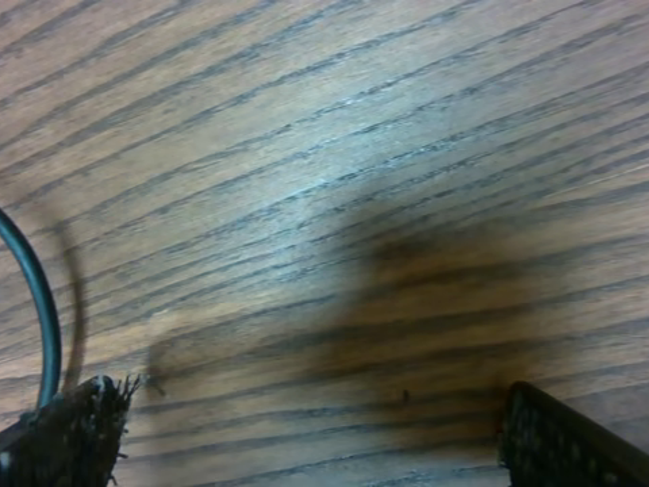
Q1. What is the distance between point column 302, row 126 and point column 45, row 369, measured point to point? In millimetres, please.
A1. About 90 mm apart.

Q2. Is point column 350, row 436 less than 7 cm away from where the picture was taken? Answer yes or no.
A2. no

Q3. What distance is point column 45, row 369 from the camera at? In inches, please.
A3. The camera is 4.4 in from point column 45, row 369.

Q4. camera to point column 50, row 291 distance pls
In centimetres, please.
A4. Its depth is about 11.1 cm.

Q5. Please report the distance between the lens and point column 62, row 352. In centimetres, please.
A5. It's about 11.5 cm away.

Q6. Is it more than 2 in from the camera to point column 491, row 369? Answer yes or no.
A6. yes

